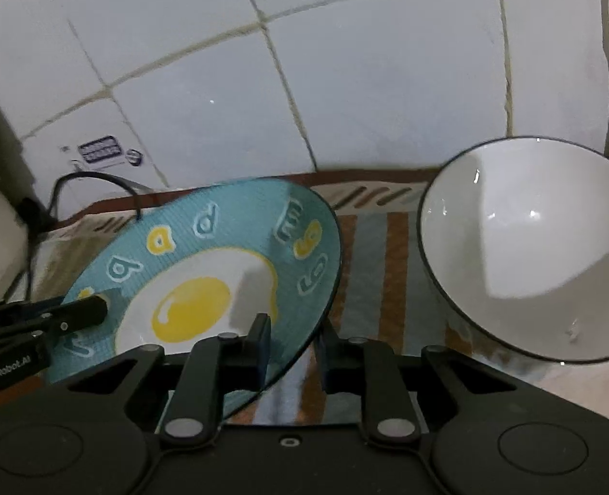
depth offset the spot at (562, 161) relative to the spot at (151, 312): -62 mm.
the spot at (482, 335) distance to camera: 99 mm.
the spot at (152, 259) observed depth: 226 mm.
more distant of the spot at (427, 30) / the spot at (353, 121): The spot at (353, 121).
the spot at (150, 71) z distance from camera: 234 mm.
